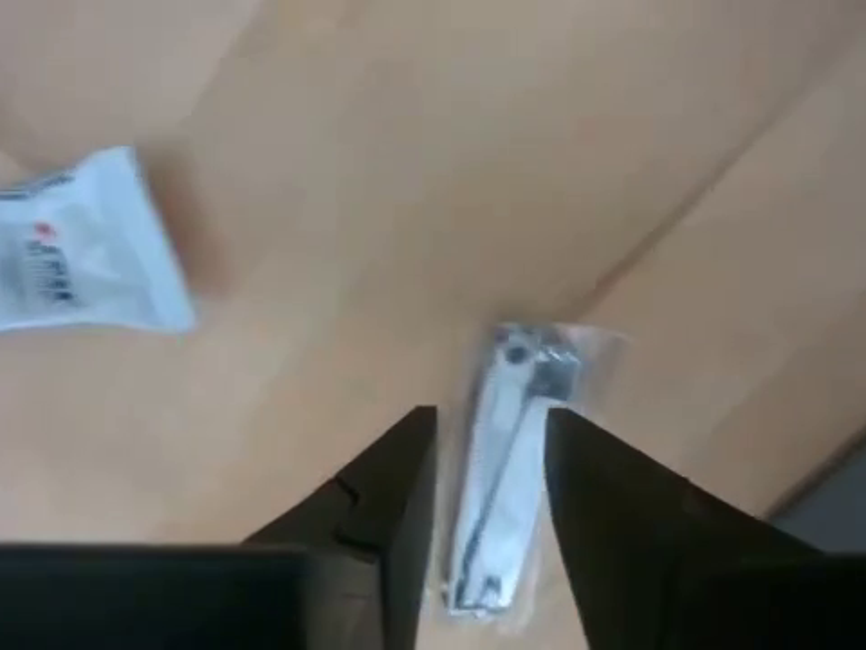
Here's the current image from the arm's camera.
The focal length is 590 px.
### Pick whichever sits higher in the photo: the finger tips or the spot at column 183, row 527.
The finger tips.

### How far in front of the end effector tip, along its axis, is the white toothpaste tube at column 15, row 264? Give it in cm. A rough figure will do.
1

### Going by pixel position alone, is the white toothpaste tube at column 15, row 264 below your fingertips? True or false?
False.

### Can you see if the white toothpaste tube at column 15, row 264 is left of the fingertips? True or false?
True.

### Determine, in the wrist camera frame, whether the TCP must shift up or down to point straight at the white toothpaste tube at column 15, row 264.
up

